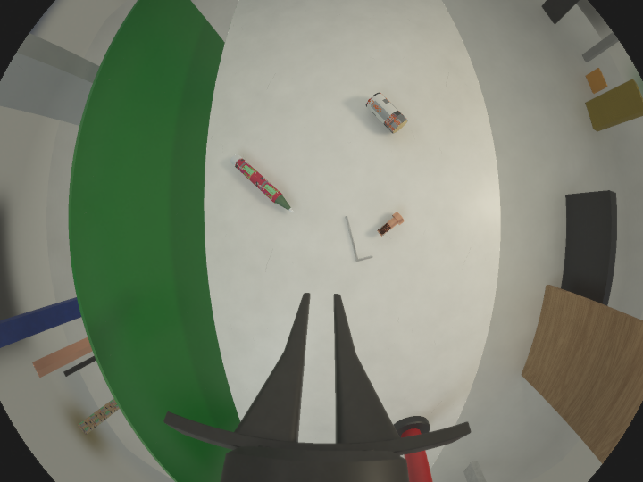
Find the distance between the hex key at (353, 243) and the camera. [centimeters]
32.7
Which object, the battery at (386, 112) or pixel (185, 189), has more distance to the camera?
pixel (185, 189)
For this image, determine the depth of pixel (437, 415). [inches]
13.2
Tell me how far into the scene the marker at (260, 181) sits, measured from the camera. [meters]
0.322
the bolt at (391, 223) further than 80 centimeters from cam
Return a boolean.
False
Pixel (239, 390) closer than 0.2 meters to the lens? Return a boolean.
False
